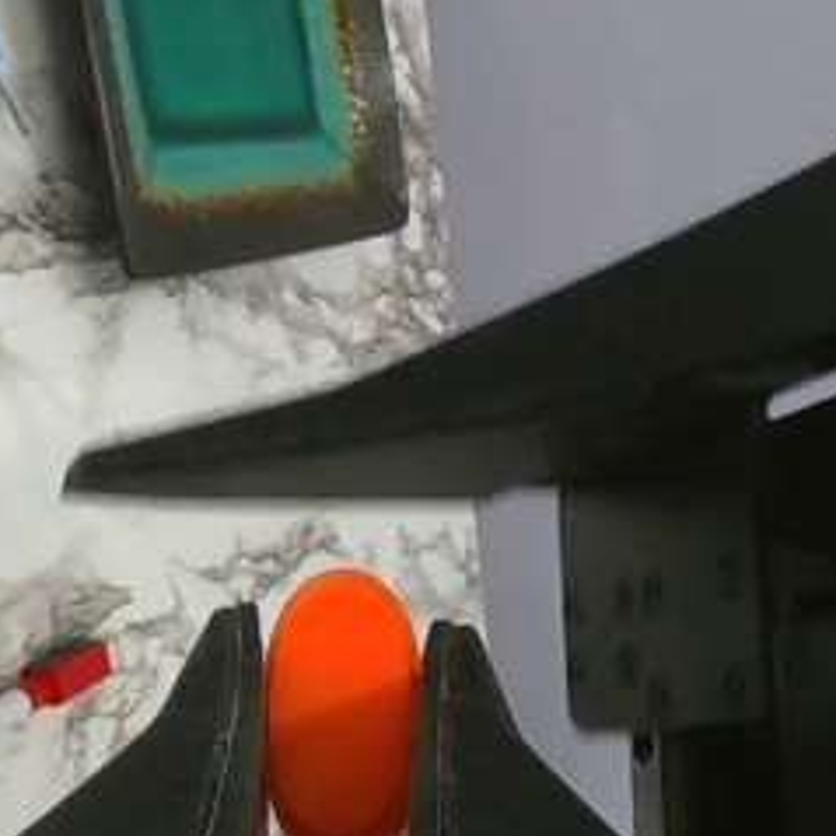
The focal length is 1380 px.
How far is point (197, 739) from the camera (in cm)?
10.6
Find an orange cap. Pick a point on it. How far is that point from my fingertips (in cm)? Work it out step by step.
Where the fingertips would meet: pixel (359, 655), depth ≈ 14.9 cm
Orange cap: pixel (344, 648), depth ≈ 12.3 cm
Forward = object depth − fingertip depth = 12.3 − 14.9 = -2.6 cm
Right of the fingertips ≈ 0.0 cm
Down from the fingertips ≈ -0.4 cm
Straight-line distance = √(forward² + right² + down²) = √((-2.6)² + 0.0² + (-0.4)²) = 2.6 cm
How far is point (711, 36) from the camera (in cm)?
68.5
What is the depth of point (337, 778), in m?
0.099
